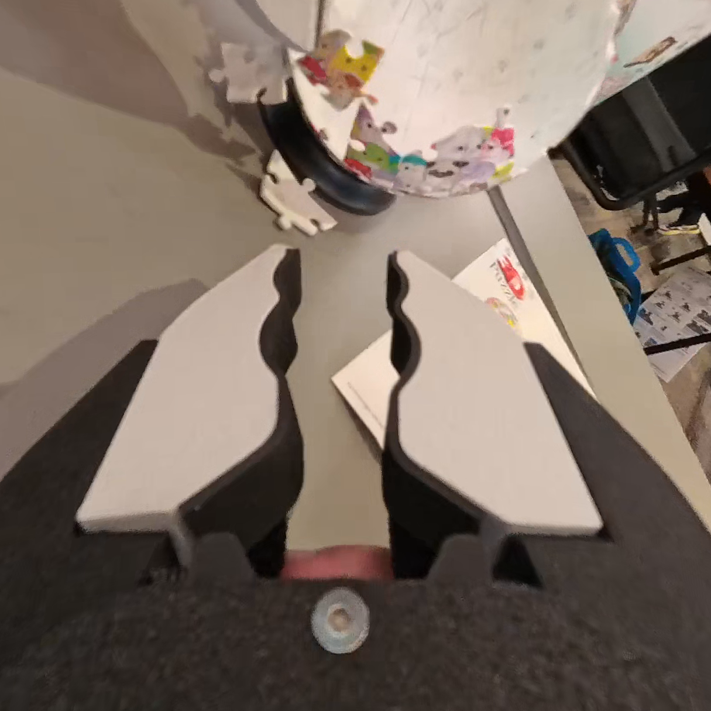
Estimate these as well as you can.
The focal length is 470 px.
In this picture, how far from the camera is point (248,440)? Answer in mm.
Answer:
74
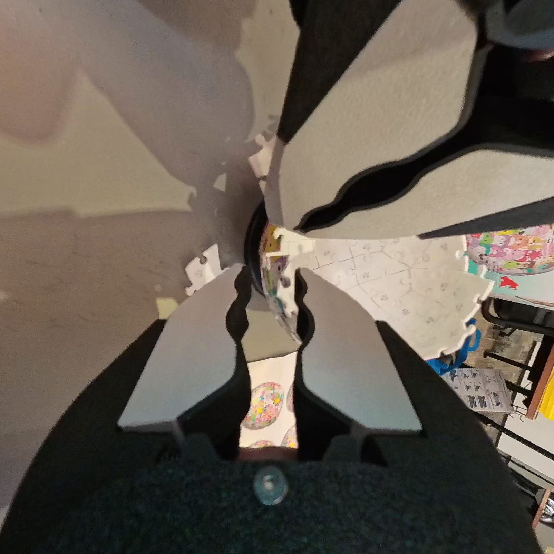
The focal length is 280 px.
In this picture, how far from the camera is point (143,348)? Answer in mm.
Answer:
79
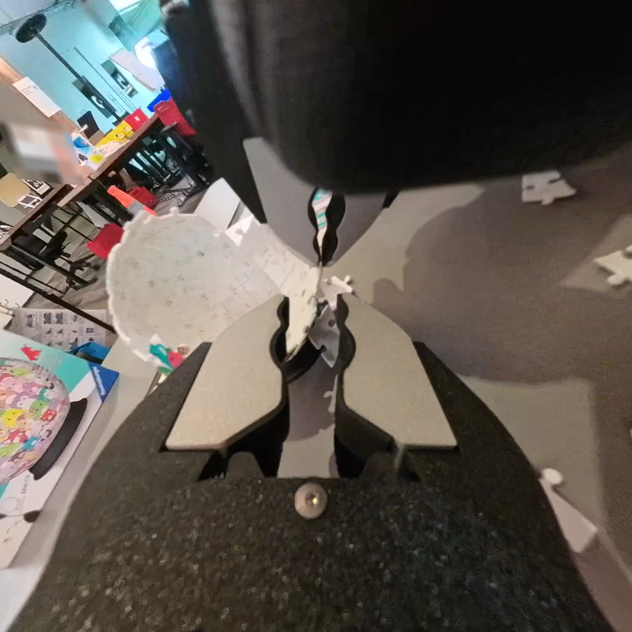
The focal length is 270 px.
In this picture, how far from the camera is point (92,264)? Answer in mm.
Answer:
3950
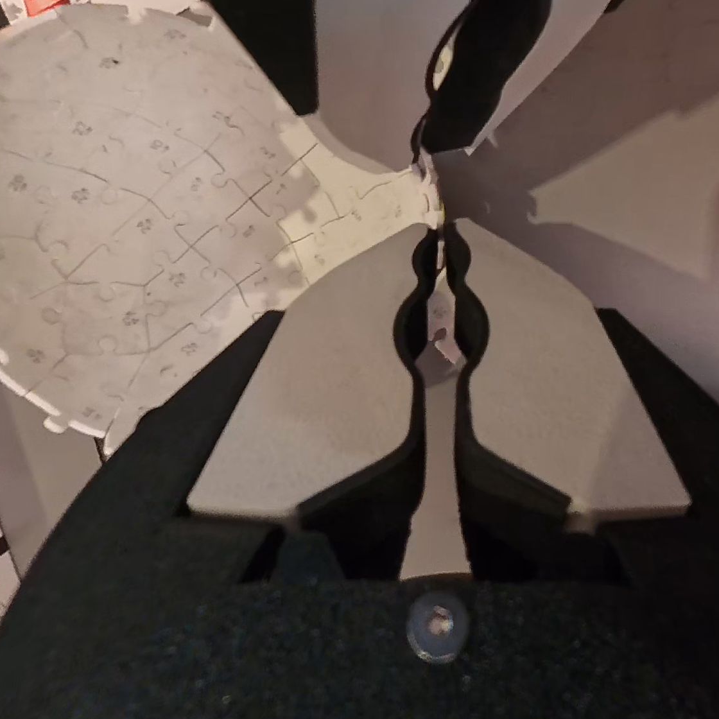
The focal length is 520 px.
In this picture, how far from the camera is point (353,467)? Answer in mm.
Answer:
72
